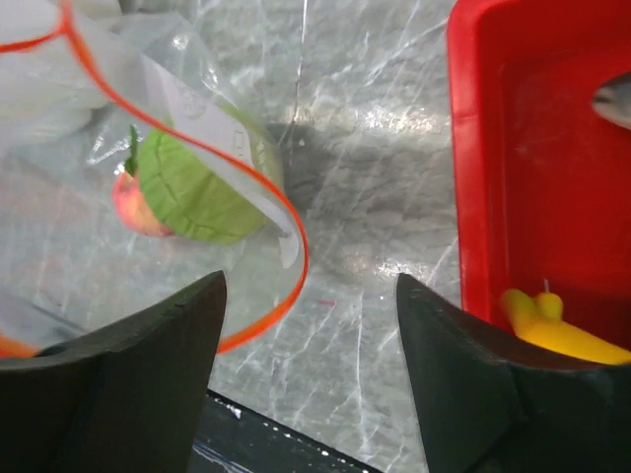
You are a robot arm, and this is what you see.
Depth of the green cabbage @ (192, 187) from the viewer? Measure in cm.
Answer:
around 23.3 centimetres
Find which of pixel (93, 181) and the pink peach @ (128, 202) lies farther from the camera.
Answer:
pixel (93, 181)
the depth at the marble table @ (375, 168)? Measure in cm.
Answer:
around 28.5 centimetres
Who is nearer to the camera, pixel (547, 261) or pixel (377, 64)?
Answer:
pixel (547, 261)
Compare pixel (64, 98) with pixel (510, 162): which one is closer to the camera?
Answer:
pixel (510, 162)
